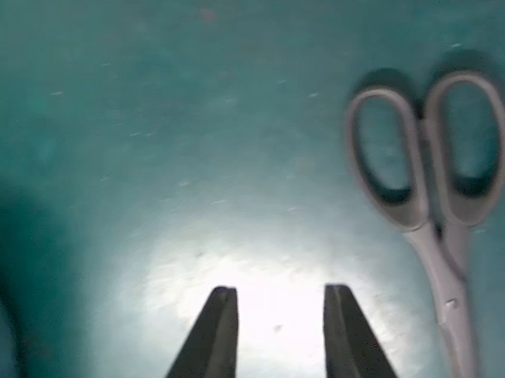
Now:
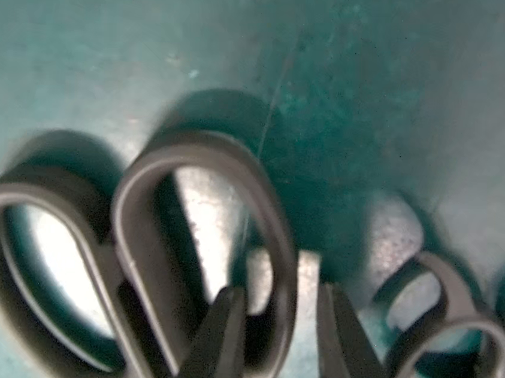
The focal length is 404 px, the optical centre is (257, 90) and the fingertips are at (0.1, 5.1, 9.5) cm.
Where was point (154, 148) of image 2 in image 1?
[443, 73]
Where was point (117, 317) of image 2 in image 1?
[416, 164]
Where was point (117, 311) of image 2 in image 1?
[417, 161]
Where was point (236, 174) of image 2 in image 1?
[484, 85]
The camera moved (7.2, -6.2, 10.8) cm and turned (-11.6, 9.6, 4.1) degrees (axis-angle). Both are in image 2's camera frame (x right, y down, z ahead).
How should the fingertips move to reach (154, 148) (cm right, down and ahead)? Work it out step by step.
In image 1: (443, 73)
Lens distortion: small
Corrected for the turn = (443, 73) rotated by (11.6, -9.6, -4.1) degrees = (366, -18)
Parallax in x = 366 - 154 = 212 px
Pixels from centre = 366 - 257 = 109 px
Depth = (focal length * move right - pixels from centre * move ahead) / parallax = (404 * 7.2 - 109 * 10.8) / 212 = (2908.8 - 1177.2) / 212 = 1731.6 / 212 = 8.2 cm
Right of the camera = (x - centre x) * depth / focal length = (154 - 257) * 8.2 / 404 = -2.1 cm
Down from the camera = (y - centre y) * depth / focal length = (148 - 90) * 8.2 / 404 = 1.2 cm
From the fingertips = (right, down, depth) - fingertips = (-2.1, 1.2, 8.2) - (0.1, 5.1, 9.5) = (-2.2, -3.9, -1.3) cm
Between the fingers? no
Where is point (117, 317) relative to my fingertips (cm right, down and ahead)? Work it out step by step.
In image 1: (416, 164)
Lens distortion: small
Corrected for the turn = (416, 164) rotated by (11.6, -9.6, -4.1) degrees = (342, 71)
Parallax in y = 71 - 317 = -246 px
Pixels from centre = 71 - 90 = -19 px
Depth = (focal length * move down - pixels from centre * move ahead) / parallax = (404 * (-6.2) - (-19) * 10.8) / (-246) = (-2504.8 - (-205.2)) / (-246) = -2299.6 / (-246) = 9.3 cm
Right of the camera ~ -3.3 cm
Down from the camera ~ 4.9 cm
From the fingertips = (right, down, depth) - fingertips = (-3.3, 4.9, 9.3) - (0.1, 5.1, 9.5) = (-3.4, -0.2, -0.2) cm
Between the fingers? maybe
